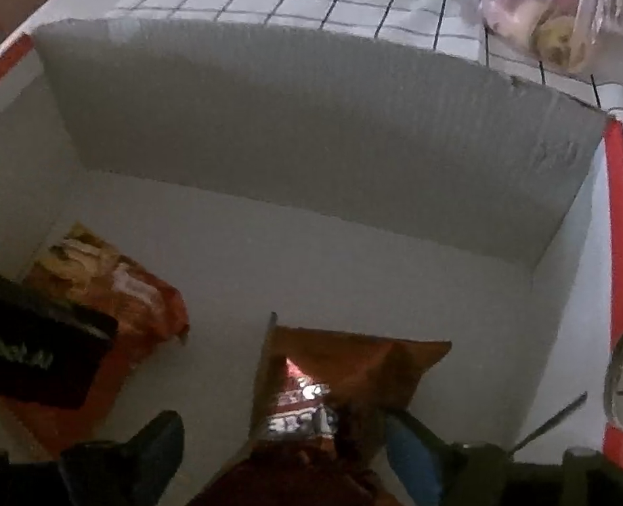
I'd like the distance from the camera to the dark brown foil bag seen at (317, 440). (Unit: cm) 14.8 centimetres
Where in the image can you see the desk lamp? Not in frame
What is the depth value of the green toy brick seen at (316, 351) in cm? Not in frame
